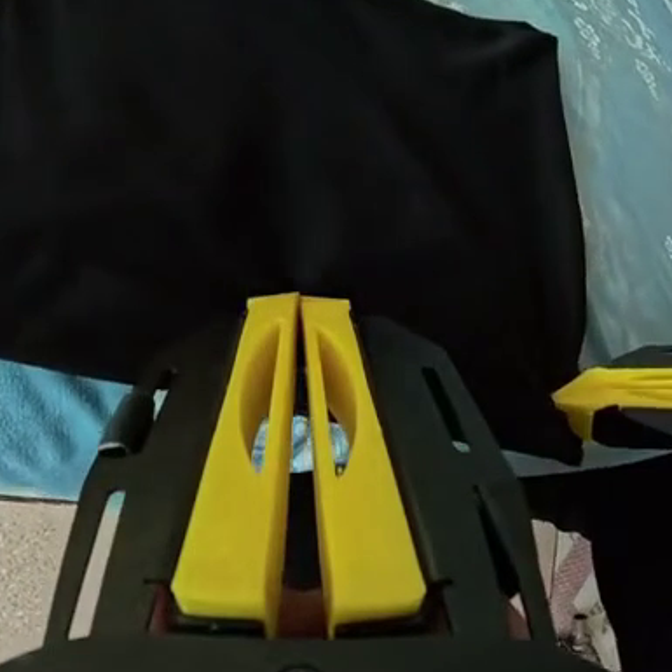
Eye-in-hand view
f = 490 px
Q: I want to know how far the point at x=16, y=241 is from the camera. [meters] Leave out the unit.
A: 0.203
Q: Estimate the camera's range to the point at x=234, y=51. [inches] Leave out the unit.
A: 10.8
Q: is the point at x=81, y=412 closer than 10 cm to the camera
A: nope
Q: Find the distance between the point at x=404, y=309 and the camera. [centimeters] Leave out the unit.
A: 31.7
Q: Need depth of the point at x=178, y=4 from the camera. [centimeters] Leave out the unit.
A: 24.8
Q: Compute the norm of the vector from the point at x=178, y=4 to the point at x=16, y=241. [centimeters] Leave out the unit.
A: 17.4
